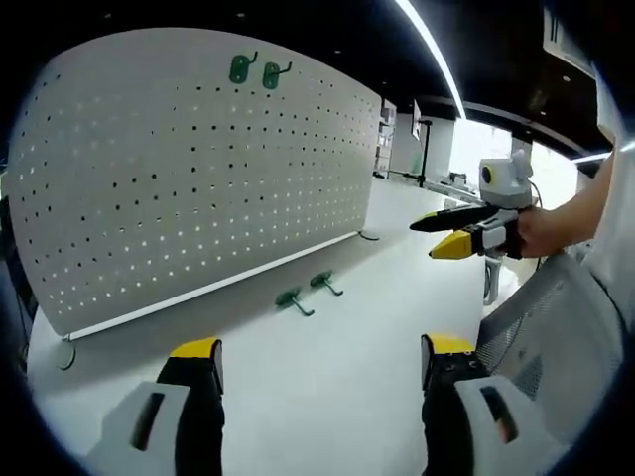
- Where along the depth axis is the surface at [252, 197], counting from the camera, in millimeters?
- 291 mm from the camera.
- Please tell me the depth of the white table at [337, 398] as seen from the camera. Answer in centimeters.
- Estimated at 16.4 cm.
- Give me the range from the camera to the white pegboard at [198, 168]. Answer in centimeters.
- 21.5 cm or so.
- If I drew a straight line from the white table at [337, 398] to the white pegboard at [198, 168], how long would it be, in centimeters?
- Roughly 29.9 cm in a straight line.
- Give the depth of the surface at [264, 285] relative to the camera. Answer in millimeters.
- Roughly 321 mm.
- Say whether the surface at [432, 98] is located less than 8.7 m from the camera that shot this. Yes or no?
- Yes
